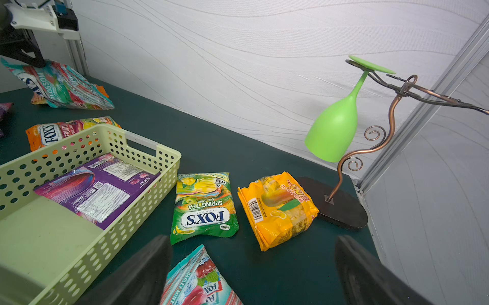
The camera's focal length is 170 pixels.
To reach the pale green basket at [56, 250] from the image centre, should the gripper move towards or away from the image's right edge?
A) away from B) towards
A)
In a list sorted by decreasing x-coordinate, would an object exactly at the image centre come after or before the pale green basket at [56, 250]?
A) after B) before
B)
